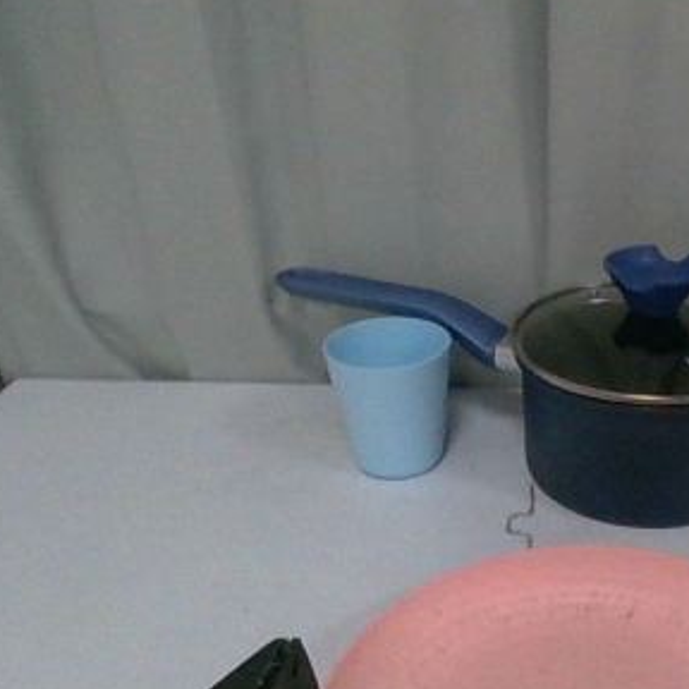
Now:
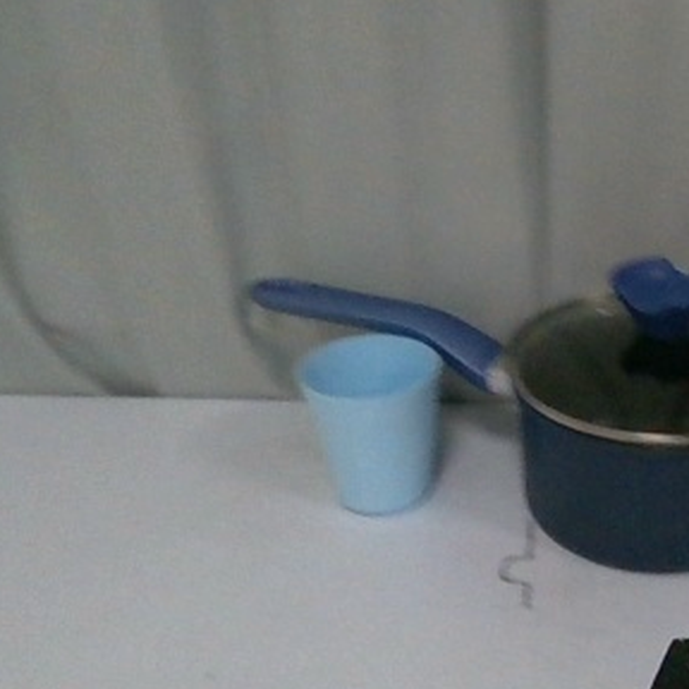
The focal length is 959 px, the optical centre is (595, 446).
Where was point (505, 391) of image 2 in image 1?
[510, 365]
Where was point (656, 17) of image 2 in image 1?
[645, 33]
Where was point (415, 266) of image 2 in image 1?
[428, 256]
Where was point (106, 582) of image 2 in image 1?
[150, 535]
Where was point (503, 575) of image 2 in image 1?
[508, 529]
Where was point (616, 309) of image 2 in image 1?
[610, 294]
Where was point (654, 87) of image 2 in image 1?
[643, 94]
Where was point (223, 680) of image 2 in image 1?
[259, 613]
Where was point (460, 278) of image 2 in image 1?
[469, 268]
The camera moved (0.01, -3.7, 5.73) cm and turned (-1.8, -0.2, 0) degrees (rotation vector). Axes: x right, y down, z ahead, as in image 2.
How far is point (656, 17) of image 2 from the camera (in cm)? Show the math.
Same point in image 1: (645, 33)
Lens distortion: small
Corrected for the turn = (645, 33) rotated by (1.8, 0.2, 0) degrees = (649, -3)
Shift in y = -3 - 17 = -20 px
Pixels from centre = -3 - 446 = -449 px
Depth = (focal length · move down - pixels from centre · move ahead) / shift = (959 · (-3.7) - (-449) · 5.73) / (-20) = (-3548.3 - (-2572.77)) / (-20) = -975.53 / (-20) = 48.8 cm
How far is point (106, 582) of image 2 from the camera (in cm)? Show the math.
Same point in image 1: (150, 535)
Lens distortion: small
Corrected for the turn = (150, 535) rotated by (1.8, 0.2, 0) degrees = (155, 505)
Shift in y = 505 - 582 = -77 px
Pixels from centre = 505 - 446 = 59 px
Depth = (focal length · move down - pixels from centre · move ahead) / shift = (959 · (-3.7) - 59 · 5.73) / (-77) = (-3548.3 - 338.07) / (-77) = -3886.37 / (-77) = 50.5 cm
